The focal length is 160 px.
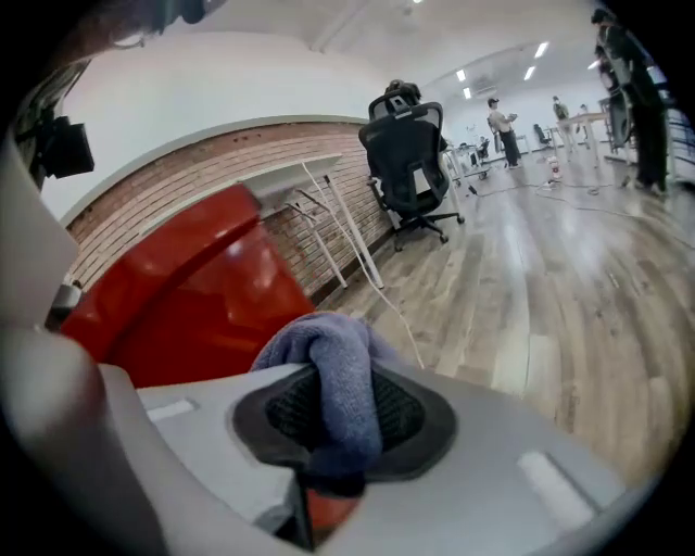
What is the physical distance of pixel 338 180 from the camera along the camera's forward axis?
1406mm

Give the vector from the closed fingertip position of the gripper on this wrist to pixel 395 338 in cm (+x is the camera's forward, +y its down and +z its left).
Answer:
(51.1, 19.0, -19.5)

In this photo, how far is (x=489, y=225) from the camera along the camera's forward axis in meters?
0.97

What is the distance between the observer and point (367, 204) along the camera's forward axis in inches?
64.70

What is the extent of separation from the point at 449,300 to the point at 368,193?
4.772 feet

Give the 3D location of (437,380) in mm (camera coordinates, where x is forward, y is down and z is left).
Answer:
(67, 51, -43)

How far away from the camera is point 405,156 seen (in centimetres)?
84.2

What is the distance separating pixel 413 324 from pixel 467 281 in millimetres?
334

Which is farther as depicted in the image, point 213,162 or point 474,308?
point 213,162

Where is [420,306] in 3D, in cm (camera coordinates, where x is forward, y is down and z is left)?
(69.7, 13.3, -32.5)

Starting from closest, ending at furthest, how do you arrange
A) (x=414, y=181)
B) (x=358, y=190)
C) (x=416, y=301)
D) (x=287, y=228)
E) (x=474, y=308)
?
(x=474, y=308)
(x=416, y=301)
(x=414, y=181)
(x=287, y=228)
(x=358, y=190)

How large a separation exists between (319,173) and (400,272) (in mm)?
754

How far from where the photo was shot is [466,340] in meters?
0.45

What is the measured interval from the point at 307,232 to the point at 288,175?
65.4 centimetres

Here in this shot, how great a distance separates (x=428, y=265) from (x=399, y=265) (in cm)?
23.3

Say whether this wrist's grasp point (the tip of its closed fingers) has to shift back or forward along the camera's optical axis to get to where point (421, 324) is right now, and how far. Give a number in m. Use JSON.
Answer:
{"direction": "forward", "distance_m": 0.504}

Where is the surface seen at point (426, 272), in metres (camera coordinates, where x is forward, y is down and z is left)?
(0.908, -0.031, -0.456)

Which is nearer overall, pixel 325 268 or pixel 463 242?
pixel 463 242

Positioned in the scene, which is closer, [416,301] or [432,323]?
[432,323]

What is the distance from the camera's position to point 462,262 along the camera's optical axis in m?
0.80

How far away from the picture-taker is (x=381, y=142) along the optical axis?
0.79 m

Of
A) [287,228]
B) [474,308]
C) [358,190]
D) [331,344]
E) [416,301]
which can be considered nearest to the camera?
[331,344]

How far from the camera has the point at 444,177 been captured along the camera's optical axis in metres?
0.96

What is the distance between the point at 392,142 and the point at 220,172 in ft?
3.60

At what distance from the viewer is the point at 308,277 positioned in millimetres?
1206

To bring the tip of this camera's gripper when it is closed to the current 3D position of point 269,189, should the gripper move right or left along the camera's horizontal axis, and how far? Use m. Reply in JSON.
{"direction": "left", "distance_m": 0.295}

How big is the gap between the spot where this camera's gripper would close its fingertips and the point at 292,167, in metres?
0.65
